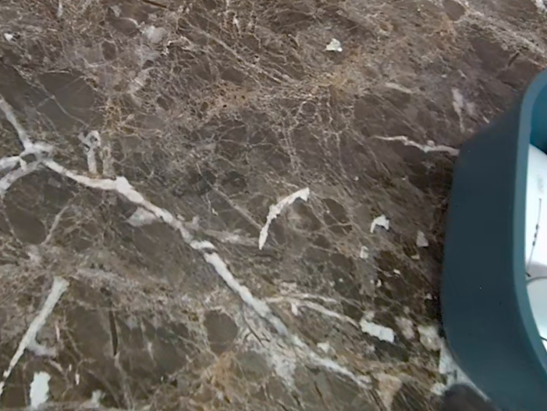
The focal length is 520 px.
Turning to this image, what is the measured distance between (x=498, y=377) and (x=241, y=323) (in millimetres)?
111

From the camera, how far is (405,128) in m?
0.322

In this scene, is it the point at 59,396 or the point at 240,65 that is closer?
the point at 59,396

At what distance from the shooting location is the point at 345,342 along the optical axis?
0.271 m

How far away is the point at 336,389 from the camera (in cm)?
26.4

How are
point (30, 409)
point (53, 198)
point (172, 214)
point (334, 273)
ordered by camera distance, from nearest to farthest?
point (30, 409) → point (53, 198) → point (172, 214) → point (334, 273)

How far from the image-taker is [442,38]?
13.96 inches

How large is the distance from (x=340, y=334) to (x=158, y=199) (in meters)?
0.105

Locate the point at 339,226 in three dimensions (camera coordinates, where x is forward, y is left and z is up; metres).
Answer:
(0.287, -0.031, -0.008)

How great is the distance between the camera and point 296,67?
304 millimetres

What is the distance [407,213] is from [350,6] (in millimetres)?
125

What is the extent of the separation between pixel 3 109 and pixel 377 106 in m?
0.208

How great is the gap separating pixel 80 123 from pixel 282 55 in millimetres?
123

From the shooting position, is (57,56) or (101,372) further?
(57,56)

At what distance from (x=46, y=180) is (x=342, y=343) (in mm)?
156

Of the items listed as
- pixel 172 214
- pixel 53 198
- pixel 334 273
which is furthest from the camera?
pixel 334 273

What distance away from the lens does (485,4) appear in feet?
1.244

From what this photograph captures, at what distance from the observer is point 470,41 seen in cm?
36.3

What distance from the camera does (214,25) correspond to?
0.289 metres

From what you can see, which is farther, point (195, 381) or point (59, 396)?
point (195, 381)

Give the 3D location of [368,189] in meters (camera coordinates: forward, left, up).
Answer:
(0.301, -0.048, 0.010)

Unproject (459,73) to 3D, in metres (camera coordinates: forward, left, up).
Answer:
(0.351, -0.115, 0.081)

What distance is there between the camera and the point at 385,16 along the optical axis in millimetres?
341
